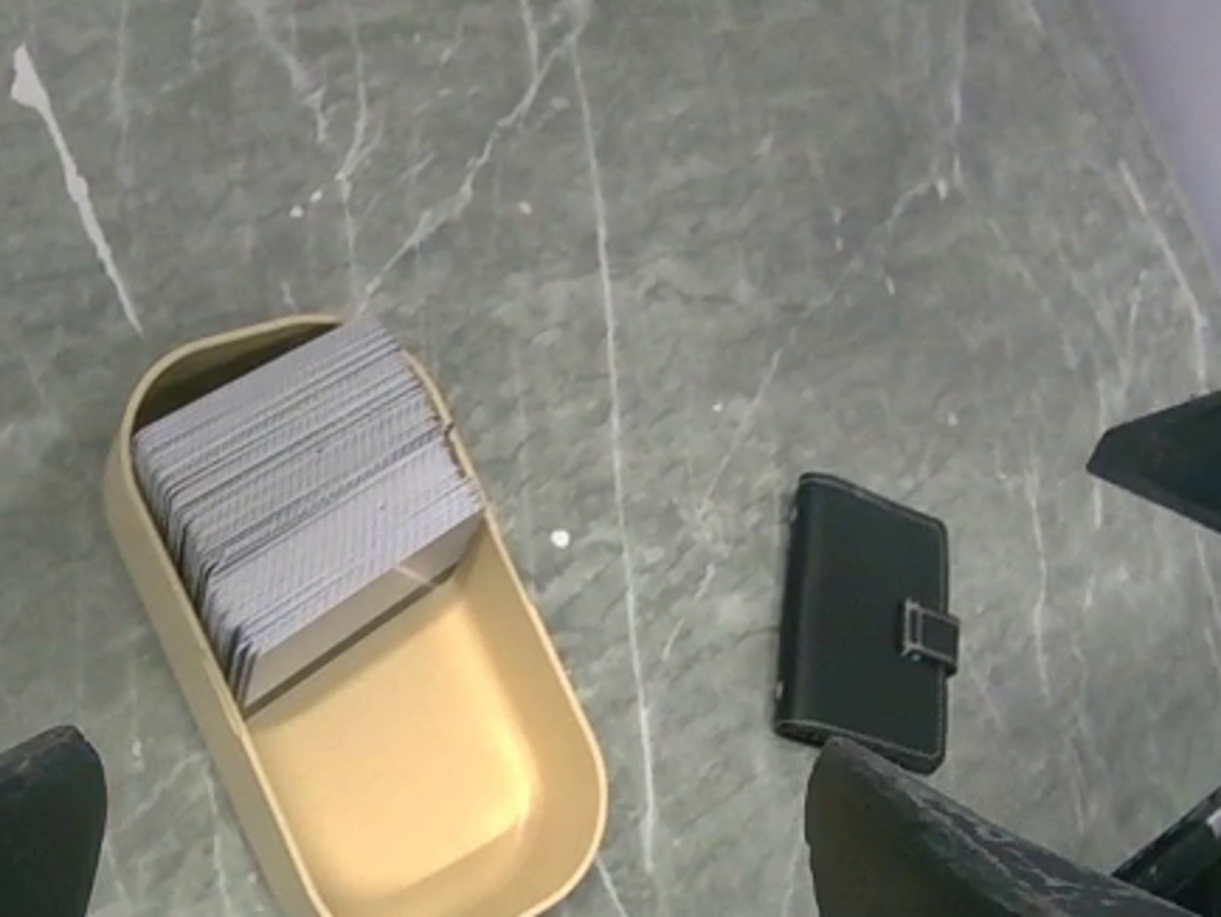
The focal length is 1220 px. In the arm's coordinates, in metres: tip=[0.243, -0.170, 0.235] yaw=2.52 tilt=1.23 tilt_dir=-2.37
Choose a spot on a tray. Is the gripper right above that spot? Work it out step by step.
Tray: pixel (434, 741)
Spot straight below the gripper: (107, 874)
Offset right in the picture ≈ 0.097 m
Offset up in the picture ≈ 0.048 m
Picture right, in the arm's axes = (cos(yaw), sin(yaw)) = (cos(2.52), sin(2.52)) = (-0.813, 0.582)
Picture up, in the arm's axes = (-sin(yaw), cos(yaw)) = (-0.582, -0.813)
Move = offset right * picture right + offset up * picture up = 0.097 * (-0.813, 0.582) + 0.048 * (-0.582, -0.813) = (-0.107, 0.017) m
New position = tip + move = (0.243, -0.170) + (-0.107, 0.017) = (0.136, -0.153) m
Length of the move = sqrt((-0.107)^2 + 0.017^2) = 0.108 m
Lined up (within 0.02 m)? 0.108 >= 0.02, so no
